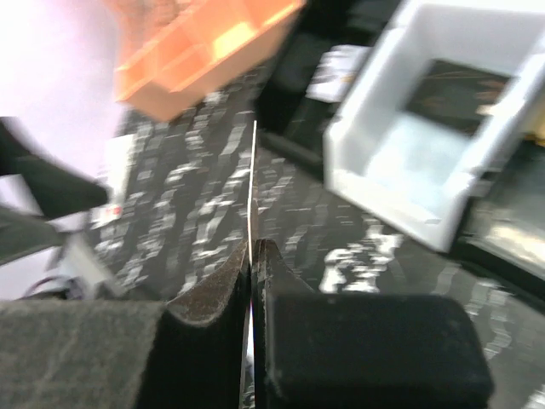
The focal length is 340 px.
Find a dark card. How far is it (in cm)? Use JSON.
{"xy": [455, 95], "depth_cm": 30.6}
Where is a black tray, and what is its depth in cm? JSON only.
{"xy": [294, 119], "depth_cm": 41.7}
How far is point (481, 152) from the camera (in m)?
0.221
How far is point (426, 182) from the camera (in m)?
0.311
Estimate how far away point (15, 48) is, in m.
0.561
